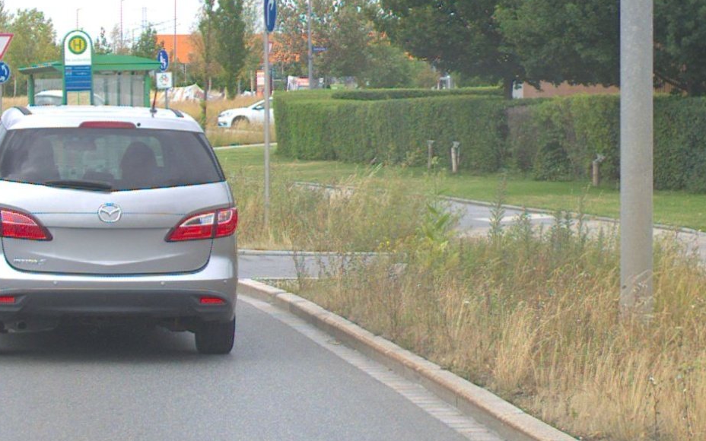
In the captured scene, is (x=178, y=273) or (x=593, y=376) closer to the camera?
(x=593, y=376)

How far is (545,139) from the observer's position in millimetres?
46277

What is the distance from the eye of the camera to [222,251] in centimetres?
1585

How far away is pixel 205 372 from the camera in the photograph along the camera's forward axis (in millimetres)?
16215

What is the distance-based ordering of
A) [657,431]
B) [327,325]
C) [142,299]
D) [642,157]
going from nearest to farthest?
[657,431] < [142,299] < [327,325] < [642,157]

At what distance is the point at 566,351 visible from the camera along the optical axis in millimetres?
14452

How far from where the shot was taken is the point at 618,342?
47.4 feet

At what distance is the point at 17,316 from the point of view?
15.6 meters

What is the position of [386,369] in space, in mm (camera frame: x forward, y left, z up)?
(16469, -210, -929)

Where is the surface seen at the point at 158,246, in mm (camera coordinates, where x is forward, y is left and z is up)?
(15755, 1174, -157)

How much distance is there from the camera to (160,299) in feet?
51.2

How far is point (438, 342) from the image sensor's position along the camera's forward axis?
16295 mm

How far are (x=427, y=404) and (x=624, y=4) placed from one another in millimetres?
23995

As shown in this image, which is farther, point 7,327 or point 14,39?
point 14,39

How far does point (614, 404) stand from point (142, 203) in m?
4.26

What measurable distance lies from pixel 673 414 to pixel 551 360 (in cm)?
213

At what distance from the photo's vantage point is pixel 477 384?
567 inches

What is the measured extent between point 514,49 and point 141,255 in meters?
32.6

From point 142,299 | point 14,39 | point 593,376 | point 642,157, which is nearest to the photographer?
point 593,376

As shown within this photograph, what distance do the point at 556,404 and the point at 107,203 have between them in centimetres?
370

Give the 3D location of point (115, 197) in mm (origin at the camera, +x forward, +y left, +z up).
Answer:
(15583, 1422, 139)

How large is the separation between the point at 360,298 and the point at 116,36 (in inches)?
1036
